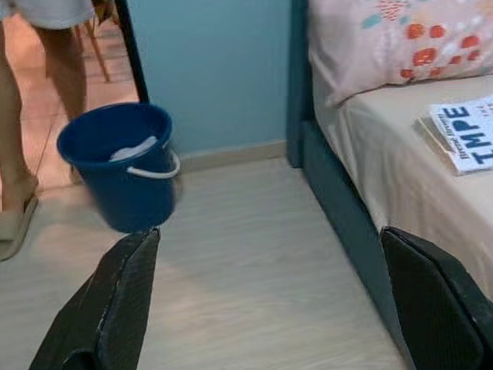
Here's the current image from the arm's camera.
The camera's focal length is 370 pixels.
Prompt: How long is it, the blue bucket? No need to be exact. Reply in plain English.
Response: It's 36 centimetres long.

Prompt: Any idea how wide the blue bucket is? No need to be exact. Reply in plain English.
Response: Maybe 24 centimetres.

